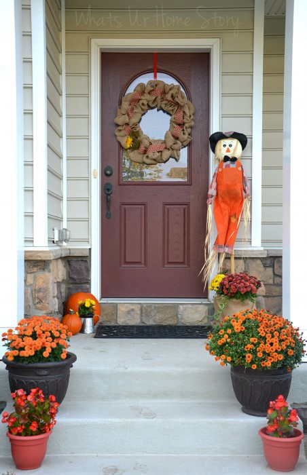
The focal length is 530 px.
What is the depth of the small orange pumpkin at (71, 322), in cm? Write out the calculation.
Edge pixels: (65, 314), (79, 332)
Physical size ≈ 16.5 cm
Size in pixels = sqrt((79 - 65)^2 + (332 - 314)^2) = 23 px
Depth = focal length * physical size / size in pixels = 530 * 16.5 / 23 = 380.2 cm
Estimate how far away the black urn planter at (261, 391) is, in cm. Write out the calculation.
Edge pixels: (231, 381), (291, 381)
Physical size ≈ 30.1 cm
Size in pixels = 291 - 231 = 60 px
Depth = focal length * physical size / size in pixels = 530 * 30.1 / 60 = 265.9 cm
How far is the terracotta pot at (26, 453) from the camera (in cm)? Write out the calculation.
Edge pixels: (7, 433), (51, 433)
Physical size ≈ 20.0 cm
Size in pixels = 51 - 7 = 44 px
Depth = focal length * physical size / size in pixels = 530 * 20.0 / 44 = 240.9 cm
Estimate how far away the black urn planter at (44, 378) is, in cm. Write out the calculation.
Edge pixels: (2, 360), (76, 360)
Physical size ≈ 36.9 cm
Size in pixels = 76 - 2 = 74 px
Depth = focal length * physical size / size in pixels = 530 * 36.9 / 74 = 264.3 cm
